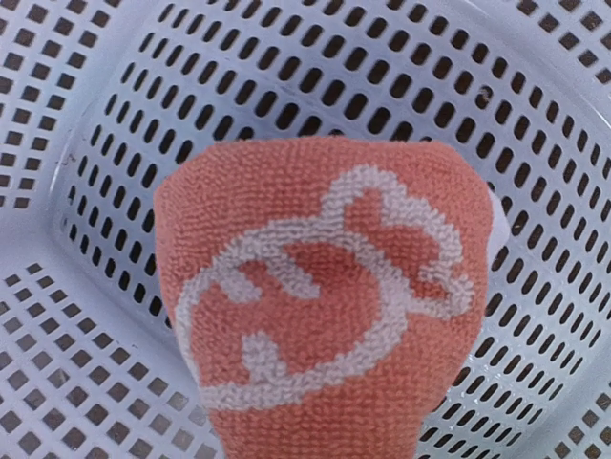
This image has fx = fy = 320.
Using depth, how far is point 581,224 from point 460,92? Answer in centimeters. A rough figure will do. 8 cm
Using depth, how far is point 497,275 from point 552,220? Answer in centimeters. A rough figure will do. 4 cm
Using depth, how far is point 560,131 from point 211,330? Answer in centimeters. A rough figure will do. 15 cm
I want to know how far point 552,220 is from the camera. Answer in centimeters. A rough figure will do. 11 cm
